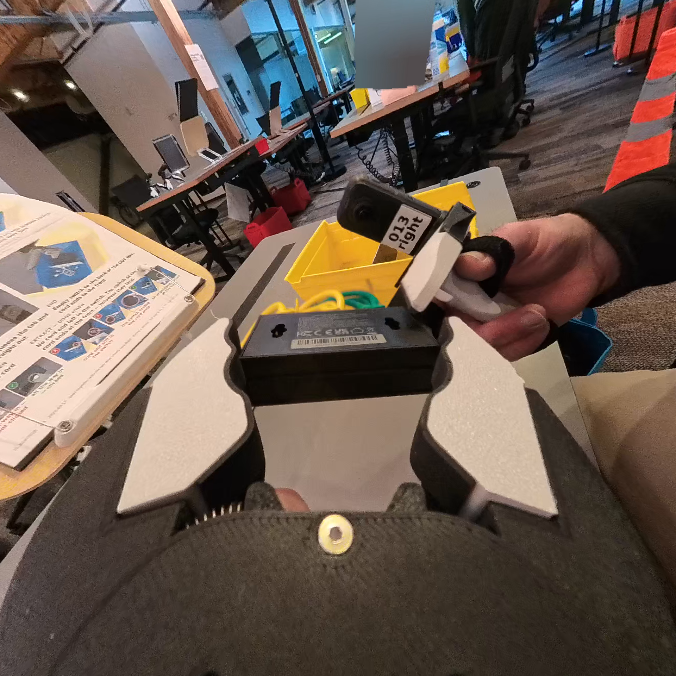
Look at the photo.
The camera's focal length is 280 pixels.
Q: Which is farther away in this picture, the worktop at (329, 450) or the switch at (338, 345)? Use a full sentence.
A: Of the worktop at (329, 450) and the switch at (338, 345), the one with the larger depth is the worktop.
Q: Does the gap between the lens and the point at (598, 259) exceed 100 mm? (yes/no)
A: yes
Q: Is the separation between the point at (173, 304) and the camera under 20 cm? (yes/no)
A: no
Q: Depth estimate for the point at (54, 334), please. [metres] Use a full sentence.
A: Looking through the camera, the point at (54, 334) is about 0.324 m away.
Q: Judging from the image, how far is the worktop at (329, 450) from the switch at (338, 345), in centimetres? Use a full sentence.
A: The segment joining the worktop at (329, 450) and the switch at (338, 345) has a length of 26.7 cm.
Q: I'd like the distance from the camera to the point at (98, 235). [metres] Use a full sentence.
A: The range from the camera to the point at (98, 235) is 0.404 m.
